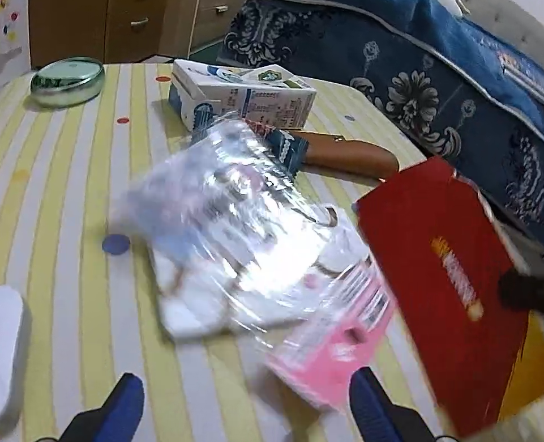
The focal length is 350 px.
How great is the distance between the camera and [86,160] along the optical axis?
0.679 feet

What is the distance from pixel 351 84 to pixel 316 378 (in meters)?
0.544

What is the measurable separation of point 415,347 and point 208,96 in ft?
0.698

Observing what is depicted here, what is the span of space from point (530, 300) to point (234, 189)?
161mm

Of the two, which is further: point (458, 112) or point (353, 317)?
point (458, 112)

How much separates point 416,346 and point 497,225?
8.3cm

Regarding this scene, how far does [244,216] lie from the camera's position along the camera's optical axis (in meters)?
0.172

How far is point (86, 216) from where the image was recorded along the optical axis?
0.173m

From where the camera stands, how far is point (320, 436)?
124mm

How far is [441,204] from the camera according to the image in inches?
7.63

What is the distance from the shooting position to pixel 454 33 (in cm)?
45.1

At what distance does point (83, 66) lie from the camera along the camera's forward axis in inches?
10.33

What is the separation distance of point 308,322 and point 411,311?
0.230 feet

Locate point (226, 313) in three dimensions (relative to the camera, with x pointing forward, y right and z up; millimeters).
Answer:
(148, -20, -40)

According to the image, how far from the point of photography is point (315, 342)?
145 millimetres

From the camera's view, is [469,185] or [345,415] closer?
[345,415]

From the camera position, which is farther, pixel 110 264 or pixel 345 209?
pixel 345 209

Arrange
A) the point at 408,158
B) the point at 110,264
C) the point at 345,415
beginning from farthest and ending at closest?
the point at 408,158 → the point at 110,264 → the point at 345,415

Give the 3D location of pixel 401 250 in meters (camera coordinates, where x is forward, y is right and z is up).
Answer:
(0.202, 0.079, -0.016)

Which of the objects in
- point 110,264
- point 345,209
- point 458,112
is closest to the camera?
point 110,264

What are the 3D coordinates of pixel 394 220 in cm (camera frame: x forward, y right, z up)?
(21.3, 7.7, 0.2)

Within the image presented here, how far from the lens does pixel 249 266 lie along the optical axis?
0.161m

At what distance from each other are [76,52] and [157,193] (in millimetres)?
1391
